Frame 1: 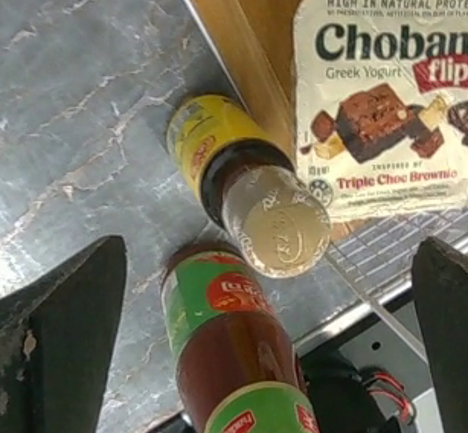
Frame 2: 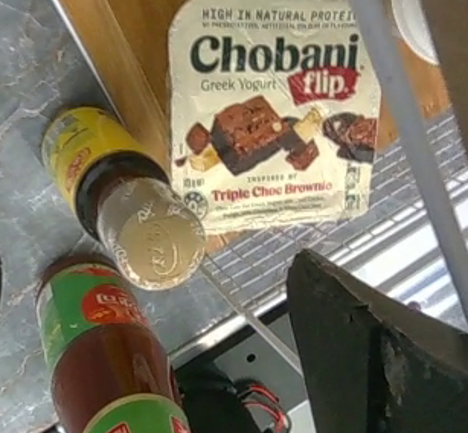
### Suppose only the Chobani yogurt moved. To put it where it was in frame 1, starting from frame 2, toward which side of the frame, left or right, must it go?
right

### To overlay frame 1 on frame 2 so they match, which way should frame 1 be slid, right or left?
left

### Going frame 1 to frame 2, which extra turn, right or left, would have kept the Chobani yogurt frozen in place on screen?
left

